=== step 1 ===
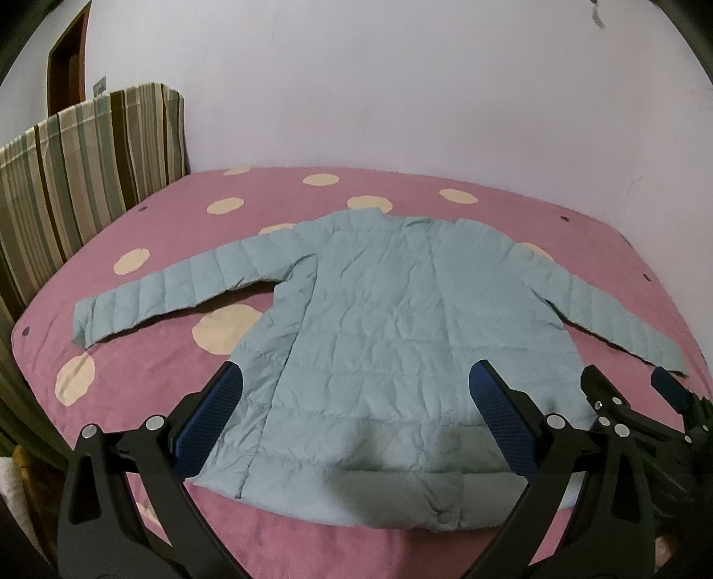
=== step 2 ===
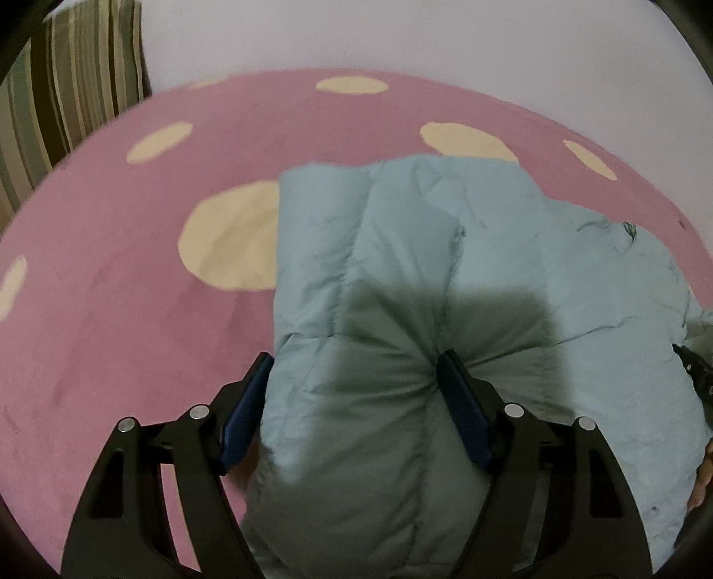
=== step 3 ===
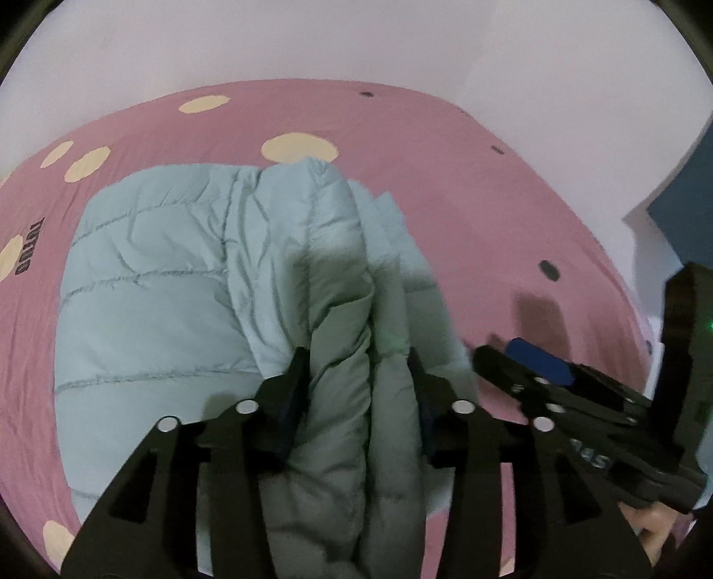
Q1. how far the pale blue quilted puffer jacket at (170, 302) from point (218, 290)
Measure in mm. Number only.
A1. 38

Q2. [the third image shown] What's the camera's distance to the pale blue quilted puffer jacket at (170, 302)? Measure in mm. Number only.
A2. 154

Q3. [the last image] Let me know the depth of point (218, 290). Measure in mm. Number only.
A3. 165

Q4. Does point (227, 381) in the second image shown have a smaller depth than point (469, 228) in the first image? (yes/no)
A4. yes

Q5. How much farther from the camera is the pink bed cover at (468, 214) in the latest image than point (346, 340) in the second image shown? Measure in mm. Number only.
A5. 252

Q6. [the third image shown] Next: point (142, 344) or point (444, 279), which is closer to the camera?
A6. point (142, 344)

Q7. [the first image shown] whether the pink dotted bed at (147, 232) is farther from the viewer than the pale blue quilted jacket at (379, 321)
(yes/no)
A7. yes

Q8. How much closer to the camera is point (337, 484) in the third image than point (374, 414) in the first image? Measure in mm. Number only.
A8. 161

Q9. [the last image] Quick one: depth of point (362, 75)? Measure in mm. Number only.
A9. 570

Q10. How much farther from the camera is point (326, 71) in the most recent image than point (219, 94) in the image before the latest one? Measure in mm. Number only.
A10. 198

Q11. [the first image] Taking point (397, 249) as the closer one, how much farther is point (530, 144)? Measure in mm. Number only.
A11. 216

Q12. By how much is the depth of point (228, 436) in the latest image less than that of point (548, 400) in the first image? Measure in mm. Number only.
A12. 183

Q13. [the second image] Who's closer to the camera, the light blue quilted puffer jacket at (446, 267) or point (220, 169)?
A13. light blue quilted puffer jacket at (446, 267)

